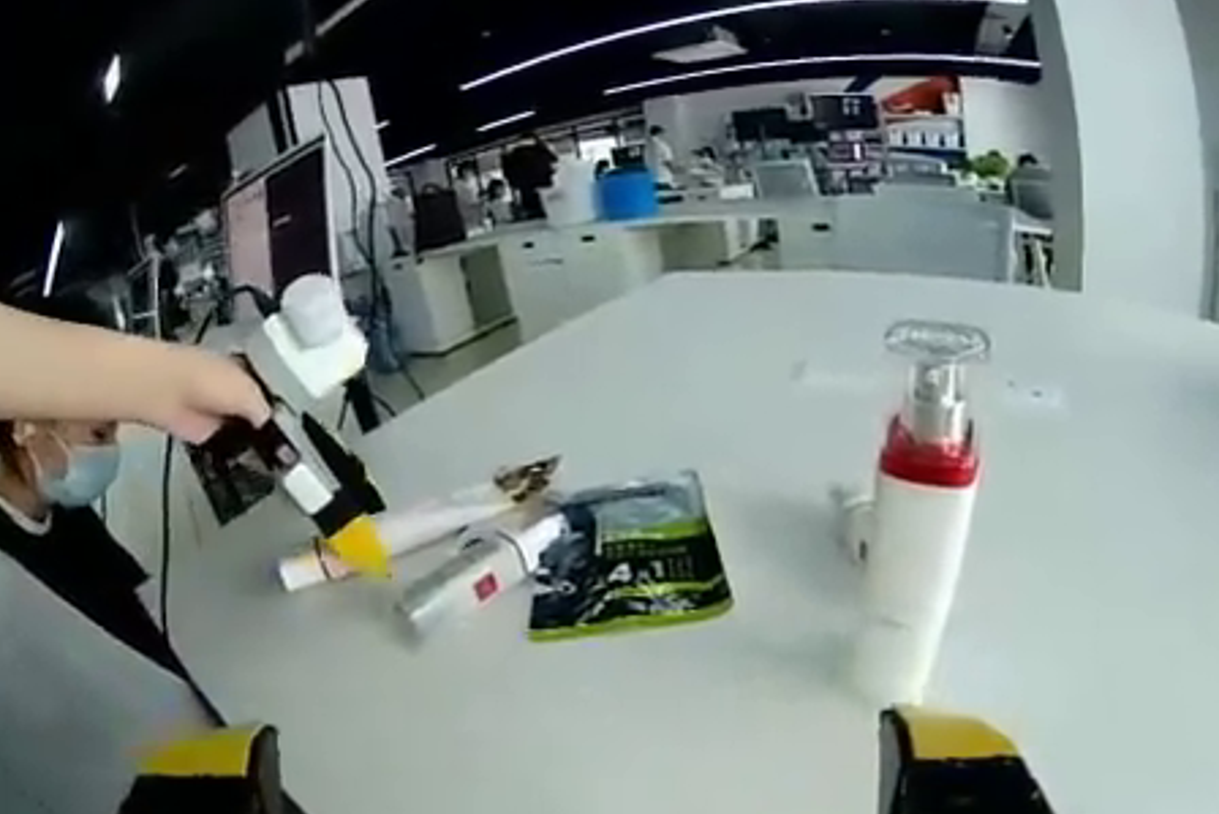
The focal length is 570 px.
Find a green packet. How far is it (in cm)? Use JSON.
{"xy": [632, 562], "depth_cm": 35.0}
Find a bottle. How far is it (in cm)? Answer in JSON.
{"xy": [929, 461], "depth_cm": 16.7}
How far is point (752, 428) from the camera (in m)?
0.48
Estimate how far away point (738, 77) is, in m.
4.49
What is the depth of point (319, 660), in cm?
32.1
